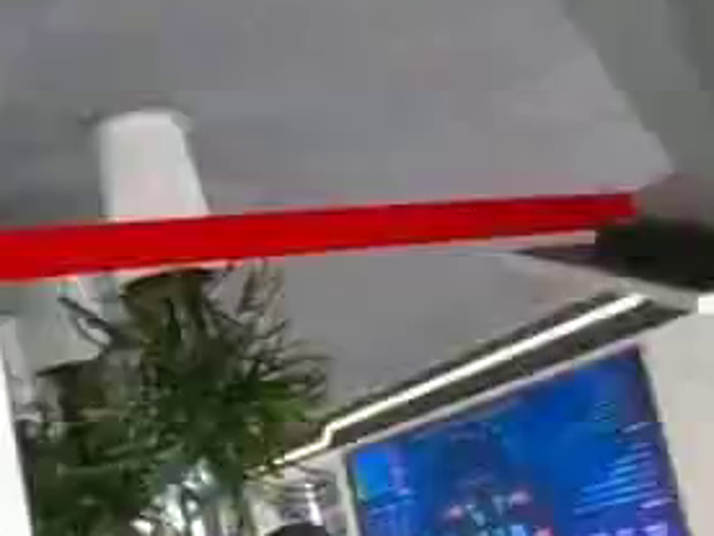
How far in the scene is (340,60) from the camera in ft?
9.19

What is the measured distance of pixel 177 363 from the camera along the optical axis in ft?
8.92

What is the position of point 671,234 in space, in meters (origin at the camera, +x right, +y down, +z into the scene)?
(0.344, -0.036, 1.205)

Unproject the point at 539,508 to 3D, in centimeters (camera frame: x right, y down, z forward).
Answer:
(121.8, 160.1, 729.0)

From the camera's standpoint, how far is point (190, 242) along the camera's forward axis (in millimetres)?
1134

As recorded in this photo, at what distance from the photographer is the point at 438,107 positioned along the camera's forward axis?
3215mm

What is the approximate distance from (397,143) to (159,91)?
0.88 metres

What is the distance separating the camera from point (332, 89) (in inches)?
116.25

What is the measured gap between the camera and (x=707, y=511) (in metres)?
6.04

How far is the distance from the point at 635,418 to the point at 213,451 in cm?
434.0

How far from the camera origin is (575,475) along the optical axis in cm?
697.2

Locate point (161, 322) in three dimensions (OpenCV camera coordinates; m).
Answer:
(-0.481, 0.140, 2.830)

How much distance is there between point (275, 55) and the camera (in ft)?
8.91

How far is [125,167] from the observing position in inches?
112.29
